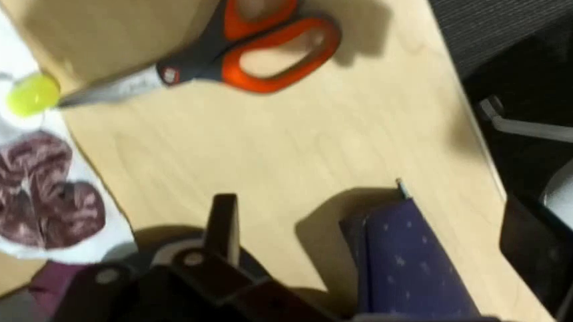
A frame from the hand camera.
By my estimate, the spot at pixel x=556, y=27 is 970 mm from the camera.
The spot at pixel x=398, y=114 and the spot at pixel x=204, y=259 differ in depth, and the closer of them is the spot at pixel x=204, y=259.
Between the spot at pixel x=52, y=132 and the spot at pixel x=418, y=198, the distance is 263 mm.
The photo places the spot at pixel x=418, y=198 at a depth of 341 mm.
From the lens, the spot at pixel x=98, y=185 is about 374 mm away.
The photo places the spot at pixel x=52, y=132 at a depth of 348 mm.
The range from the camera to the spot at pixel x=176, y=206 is 381 mm.
